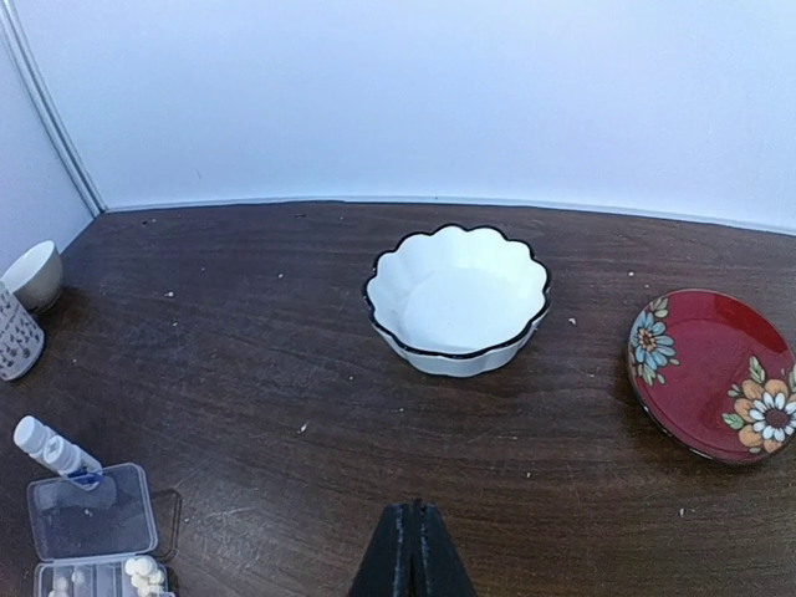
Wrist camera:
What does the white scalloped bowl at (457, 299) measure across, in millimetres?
133 millimetres
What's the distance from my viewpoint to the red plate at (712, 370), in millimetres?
260 millimetres
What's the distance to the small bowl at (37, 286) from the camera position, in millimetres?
410 millimetres
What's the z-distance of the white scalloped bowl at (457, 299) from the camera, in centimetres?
34.8 centimetres
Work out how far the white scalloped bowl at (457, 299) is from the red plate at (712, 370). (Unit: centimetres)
21.7 centimetres
